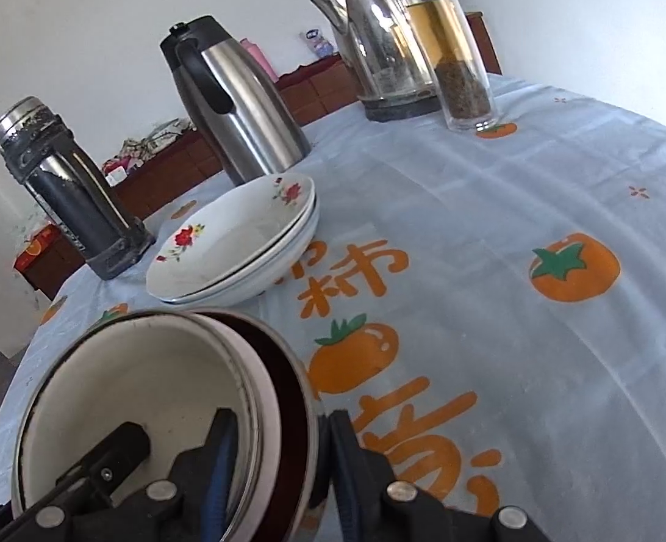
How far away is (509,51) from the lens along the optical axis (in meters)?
1.84

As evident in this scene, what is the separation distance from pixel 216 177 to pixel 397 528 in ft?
2.25

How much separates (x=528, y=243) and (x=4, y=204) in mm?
3415

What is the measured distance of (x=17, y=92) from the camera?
1771mm

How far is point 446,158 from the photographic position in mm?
350

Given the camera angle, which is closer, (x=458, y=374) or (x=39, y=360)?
(x=458, y=374)

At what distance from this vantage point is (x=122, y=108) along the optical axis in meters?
2.10

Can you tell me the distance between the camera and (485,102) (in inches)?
14.51

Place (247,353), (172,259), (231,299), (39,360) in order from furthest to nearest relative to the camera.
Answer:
(39,360) → (172,259) → (231,299) → (247,353)

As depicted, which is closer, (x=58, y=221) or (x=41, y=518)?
(x=41, y=518)

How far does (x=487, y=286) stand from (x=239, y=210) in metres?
0.27

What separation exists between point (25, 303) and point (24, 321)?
0.25 meters

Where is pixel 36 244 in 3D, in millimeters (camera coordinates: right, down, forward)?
(-2029, -271, 2001)

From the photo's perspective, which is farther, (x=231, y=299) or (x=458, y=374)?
(x=231, y=299)

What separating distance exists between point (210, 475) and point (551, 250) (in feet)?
0.74

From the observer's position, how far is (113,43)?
72.64 inches

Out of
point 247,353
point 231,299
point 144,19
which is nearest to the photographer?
point 247,353

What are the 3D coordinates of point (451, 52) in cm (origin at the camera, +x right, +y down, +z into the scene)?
(13.3, -23.6, 33.8)

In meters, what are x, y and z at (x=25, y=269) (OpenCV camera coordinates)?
(-2.197, -0.102, 2.044)

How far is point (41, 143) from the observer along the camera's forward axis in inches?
15.31

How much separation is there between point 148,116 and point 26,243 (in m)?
1.26

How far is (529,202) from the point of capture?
252 mm

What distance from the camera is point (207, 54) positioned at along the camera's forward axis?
0.41 metres
